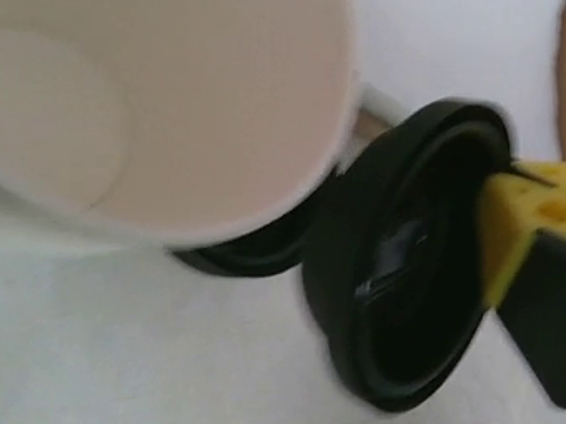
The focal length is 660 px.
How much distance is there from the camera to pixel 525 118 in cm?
34.2

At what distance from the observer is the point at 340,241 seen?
15.9 centimetres

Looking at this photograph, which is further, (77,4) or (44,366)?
(44,366)

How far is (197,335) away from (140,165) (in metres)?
0.098

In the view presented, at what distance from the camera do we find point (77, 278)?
256 millimetres

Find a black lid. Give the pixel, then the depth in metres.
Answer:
[400, 258], 0.200 metres

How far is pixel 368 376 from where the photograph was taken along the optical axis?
0.550 feet

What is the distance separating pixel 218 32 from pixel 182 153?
1.38 inches

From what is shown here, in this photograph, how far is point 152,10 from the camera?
7.13 inches

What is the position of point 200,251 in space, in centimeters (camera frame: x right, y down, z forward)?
(-3.0, 1.5, 24.9)

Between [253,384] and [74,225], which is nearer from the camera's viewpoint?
[74,225]

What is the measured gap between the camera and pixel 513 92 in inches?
13.50

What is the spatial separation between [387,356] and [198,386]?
0.374 feet

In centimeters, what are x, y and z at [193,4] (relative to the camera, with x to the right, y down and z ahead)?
(-2.2, -5.3, 16.9)

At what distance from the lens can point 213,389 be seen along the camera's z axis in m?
0.279

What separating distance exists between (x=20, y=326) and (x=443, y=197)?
6.19 inches

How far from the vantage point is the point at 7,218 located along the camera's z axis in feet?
0.382

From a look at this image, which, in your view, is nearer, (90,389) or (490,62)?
(90,389)
